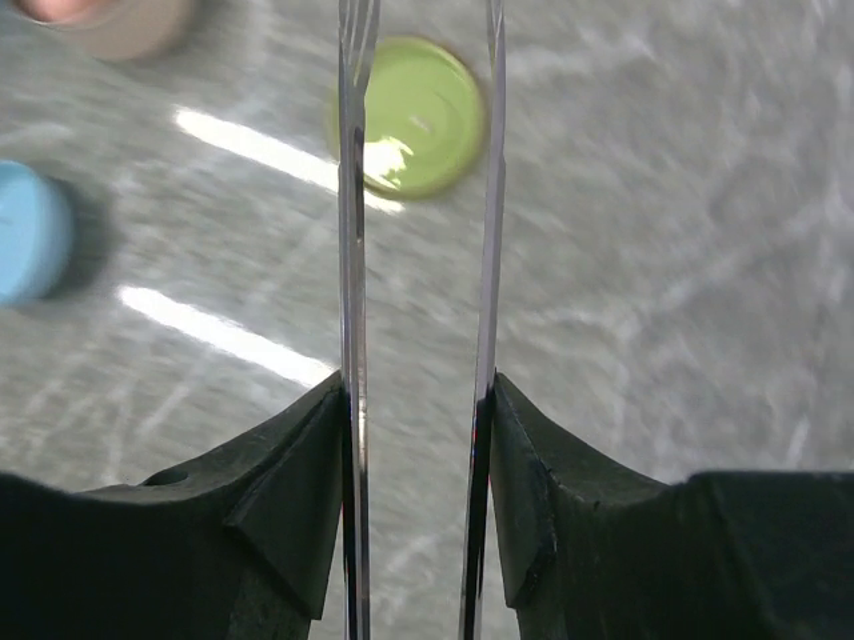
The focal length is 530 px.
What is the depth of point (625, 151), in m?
0.367
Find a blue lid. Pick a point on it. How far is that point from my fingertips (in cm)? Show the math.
Where the fingertips would meet: pixel (417, 382), depth ~ 14.9 cm
Blue lid: pixel (36, 230), depth ~ 36.8 cm
Ahead = object depth - fingertip depth = 36.8 - 14.9 = 21.9 cm
Right of the fingertips ~ -27.8 cm
Down from the fingertips ~ -8.0 cm
Straight-line distance = sqrt(ahead**2 + right**2 + down**2) = sqrt(21.9**2 + (-27.8)**2 + (-8.0)**2) = 36.3 cm
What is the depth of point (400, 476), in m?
0.400
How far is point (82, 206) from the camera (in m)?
0.411
